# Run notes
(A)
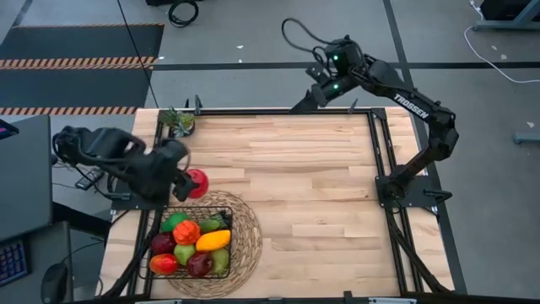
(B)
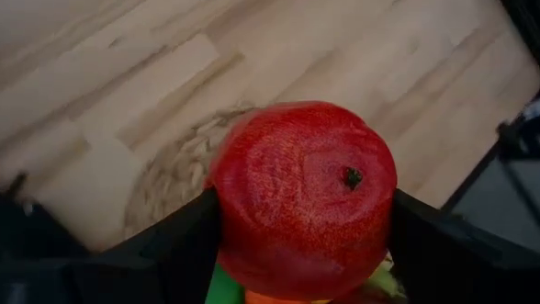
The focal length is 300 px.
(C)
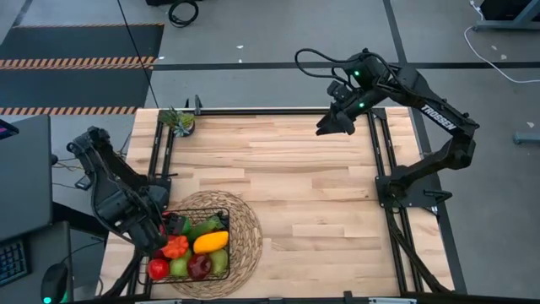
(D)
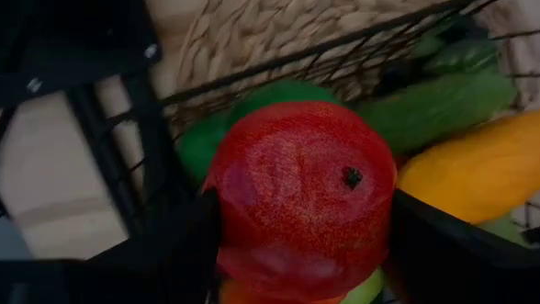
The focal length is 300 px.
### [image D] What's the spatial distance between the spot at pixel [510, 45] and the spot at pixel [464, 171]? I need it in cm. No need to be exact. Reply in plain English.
roughly 20 centimetres

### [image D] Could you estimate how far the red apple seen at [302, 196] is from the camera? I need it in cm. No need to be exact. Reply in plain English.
About 9 centimetres from the camera.

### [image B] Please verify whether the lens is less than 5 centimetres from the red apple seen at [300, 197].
No.

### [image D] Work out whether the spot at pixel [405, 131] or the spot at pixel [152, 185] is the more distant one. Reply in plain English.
The spot at pixel [152, 185], it's more distant.

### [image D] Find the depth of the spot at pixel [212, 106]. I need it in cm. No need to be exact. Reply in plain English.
The spot at pixel [212, 106] sits about 29 centimetres away.

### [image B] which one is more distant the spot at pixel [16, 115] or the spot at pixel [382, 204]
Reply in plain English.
Farther: the spot at pixel [16, 115]

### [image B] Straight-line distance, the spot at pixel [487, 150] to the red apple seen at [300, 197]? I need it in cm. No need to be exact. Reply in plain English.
About 62 centimetres apart.

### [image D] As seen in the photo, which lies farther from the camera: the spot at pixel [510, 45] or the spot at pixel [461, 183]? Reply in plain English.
the spot at pixel [510, 45]

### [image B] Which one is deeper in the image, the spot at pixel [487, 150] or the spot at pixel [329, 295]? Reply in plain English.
The spot at pixel [487, 150] is more distant.

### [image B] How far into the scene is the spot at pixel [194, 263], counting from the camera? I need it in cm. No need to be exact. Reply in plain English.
Looks like 8 centimetres.

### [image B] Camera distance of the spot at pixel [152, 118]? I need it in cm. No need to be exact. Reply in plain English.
I'd estimate 39 centimetres.

